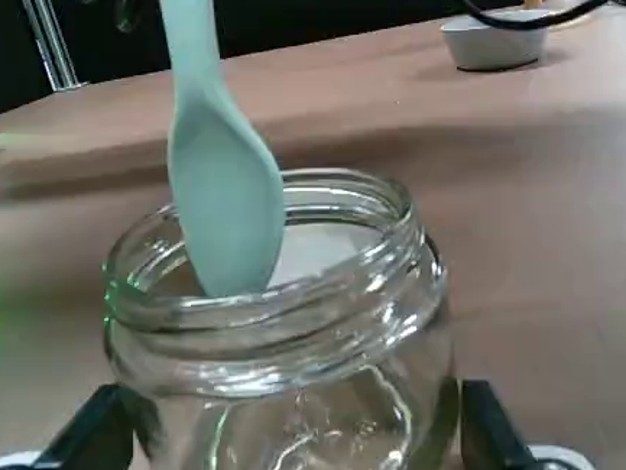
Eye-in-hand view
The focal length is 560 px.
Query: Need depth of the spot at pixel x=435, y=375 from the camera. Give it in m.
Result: 0.135 m.
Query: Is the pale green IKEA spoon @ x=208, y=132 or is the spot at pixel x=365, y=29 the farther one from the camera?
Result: The spot at pixel x=365, y=29.
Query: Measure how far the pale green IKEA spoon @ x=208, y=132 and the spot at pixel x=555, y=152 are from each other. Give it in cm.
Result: 27.2 cm.
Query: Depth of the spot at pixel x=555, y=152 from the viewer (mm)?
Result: 336 mm.
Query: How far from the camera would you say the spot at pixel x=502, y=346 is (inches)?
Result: 7.3 in.
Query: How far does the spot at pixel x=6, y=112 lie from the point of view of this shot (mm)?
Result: 1103 mm.
